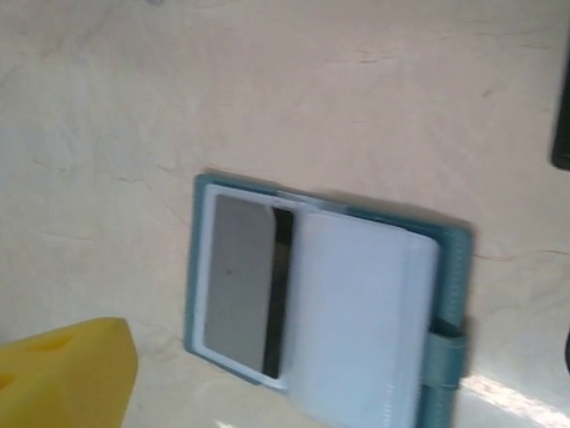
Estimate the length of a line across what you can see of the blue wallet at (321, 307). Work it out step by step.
Real size ≈ 10.1 cm
Endpoints: (300, 407), (344, 203)
Size in pixels = √((344 - 300)² + (407 - 203)²) = 209 px
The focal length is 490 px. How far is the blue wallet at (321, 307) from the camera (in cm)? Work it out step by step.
Distance from the camera = focal length × real size / size in pixels = 490 × 10.1 / 209 = 23.7 cm
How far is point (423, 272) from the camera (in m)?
0.192
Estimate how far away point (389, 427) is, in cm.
20.2
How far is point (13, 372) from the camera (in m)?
0.069
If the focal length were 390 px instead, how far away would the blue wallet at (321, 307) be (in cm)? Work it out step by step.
Distance from the camera = focal length × real size / size in pixels = 390 × 10.1 / 209 = 18.8 cm
